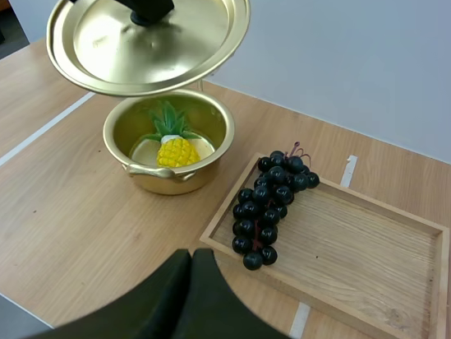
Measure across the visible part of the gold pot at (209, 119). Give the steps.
Physical size ≈ 15.0 cm
Opposite edges: (111, 154), (233, 131)
Size in pixels = √((233 - 111)² + (154 - 131)²) = 124 px
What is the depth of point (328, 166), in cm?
48.0
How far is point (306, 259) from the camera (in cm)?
36.9
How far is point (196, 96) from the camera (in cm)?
45.4
